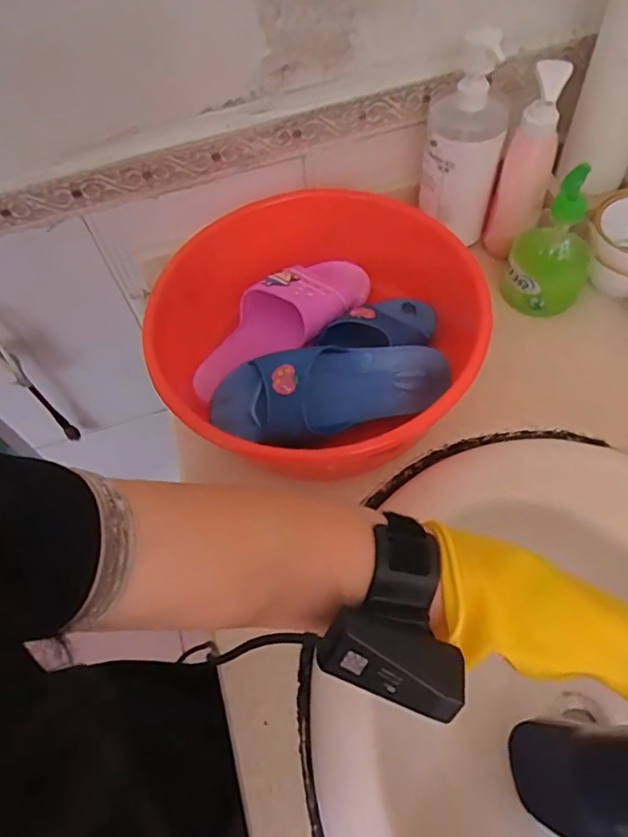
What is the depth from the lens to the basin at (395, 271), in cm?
58.7
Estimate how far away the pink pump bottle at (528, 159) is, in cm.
60.9
